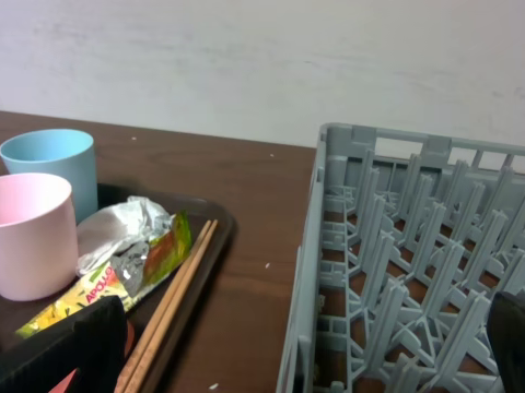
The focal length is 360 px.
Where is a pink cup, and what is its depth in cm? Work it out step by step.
Pixel: (35, 198)
Edge pixels: (13, 175), (24, 299)
Size in the image = √((24 − 13)² + (299 − 175)²) = 124 px
Actual size ≈ 9.8 cm
Distance from the camera = focal length × actual size / size in the image = 360 × 9.8 / 124 = 28.5 cm
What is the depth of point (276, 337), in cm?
28.2
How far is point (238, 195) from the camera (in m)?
0.458
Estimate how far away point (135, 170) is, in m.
0.485
